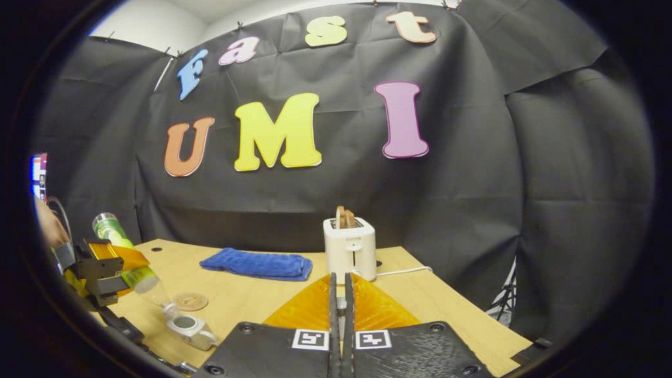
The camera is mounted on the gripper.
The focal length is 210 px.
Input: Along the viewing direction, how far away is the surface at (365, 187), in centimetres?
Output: Around 66.8cm
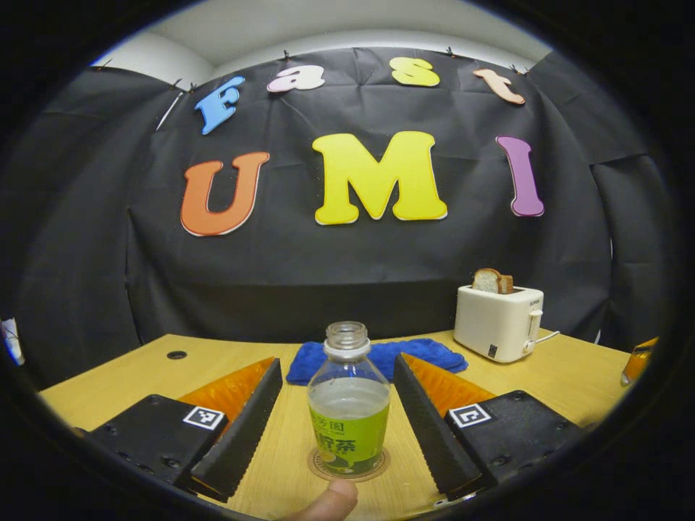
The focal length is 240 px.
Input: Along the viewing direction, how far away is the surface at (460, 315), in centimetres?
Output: Around 45.0cm
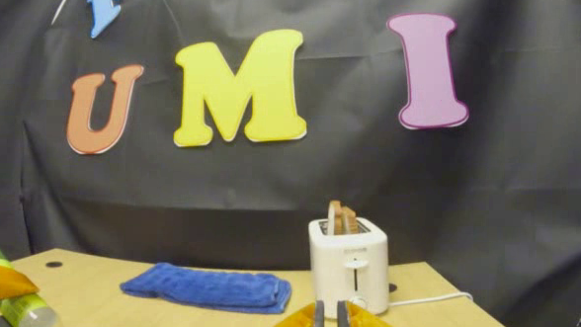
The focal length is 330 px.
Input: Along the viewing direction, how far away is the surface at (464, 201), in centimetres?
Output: Around 59.8cm
